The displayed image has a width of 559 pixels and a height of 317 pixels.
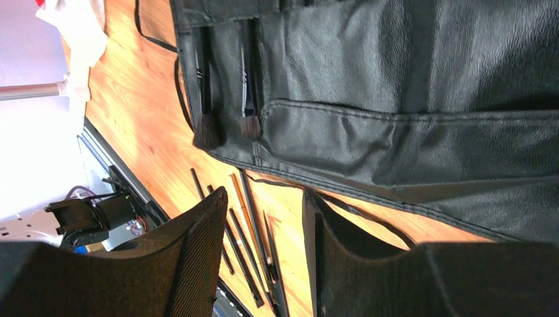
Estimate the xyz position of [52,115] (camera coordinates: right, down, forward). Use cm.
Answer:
(-53.0, -9.8, 66.3)

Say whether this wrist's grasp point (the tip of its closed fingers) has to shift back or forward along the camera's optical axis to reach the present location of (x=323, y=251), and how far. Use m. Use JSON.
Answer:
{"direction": "back", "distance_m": 0.074}

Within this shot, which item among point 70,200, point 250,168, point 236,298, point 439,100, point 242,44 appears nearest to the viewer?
point 439,100

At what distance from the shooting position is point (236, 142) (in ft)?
0.943

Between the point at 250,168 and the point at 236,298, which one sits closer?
the point at 250,168

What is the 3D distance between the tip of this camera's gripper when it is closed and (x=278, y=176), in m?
0.115

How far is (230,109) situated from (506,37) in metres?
0.215

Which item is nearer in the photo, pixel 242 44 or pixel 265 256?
pixel 242 44

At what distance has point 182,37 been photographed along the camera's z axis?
0.956ft

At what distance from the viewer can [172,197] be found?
1.527 ft

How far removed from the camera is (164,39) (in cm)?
32.7

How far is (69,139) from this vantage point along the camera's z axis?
73.2 cm

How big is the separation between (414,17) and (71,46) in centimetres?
51.6

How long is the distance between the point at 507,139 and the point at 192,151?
321 millimetres

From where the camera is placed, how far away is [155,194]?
51.8 centimetres

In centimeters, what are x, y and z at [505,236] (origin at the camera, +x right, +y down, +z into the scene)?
(12.5, 4.3, 15.3)

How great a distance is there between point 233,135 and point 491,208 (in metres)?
0.216

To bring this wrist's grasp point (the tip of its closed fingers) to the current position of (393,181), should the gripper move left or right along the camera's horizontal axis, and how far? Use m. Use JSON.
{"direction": "right", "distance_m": 0.080}

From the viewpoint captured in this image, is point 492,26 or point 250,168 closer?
point 492,26

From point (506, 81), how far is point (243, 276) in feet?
1.191

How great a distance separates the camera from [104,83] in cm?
49.8

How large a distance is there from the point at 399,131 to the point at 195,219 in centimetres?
13.5

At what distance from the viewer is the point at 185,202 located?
437mm

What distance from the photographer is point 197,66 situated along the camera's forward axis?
289mm

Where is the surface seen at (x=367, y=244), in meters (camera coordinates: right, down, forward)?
(0.024, 0.023, 0.076)

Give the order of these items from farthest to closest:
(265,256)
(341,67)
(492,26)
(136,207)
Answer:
(136,207) > (265,256) > (341,67) > (492,26)

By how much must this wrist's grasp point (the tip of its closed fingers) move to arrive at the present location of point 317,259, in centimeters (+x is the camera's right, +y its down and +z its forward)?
(1.8, 1.0, -6.7)
